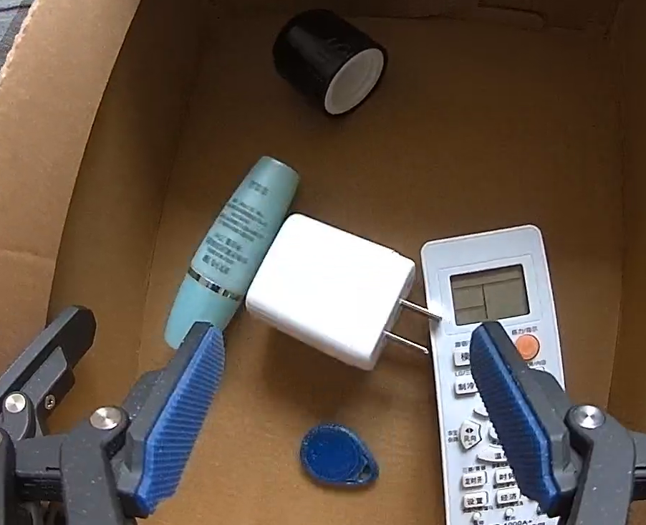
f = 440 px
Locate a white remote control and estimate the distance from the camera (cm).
x=459, y=468, 14.1 centimeters

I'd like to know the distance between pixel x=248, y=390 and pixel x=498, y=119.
roughly 15.9 centimeters

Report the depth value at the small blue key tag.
roughly 16.9 centimeters

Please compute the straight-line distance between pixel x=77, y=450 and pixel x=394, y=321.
roughly 11.5 centimeters

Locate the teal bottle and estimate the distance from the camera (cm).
x=233, y=254, 16.7 centimeters

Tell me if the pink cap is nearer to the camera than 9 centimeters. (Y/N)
pink cap not found

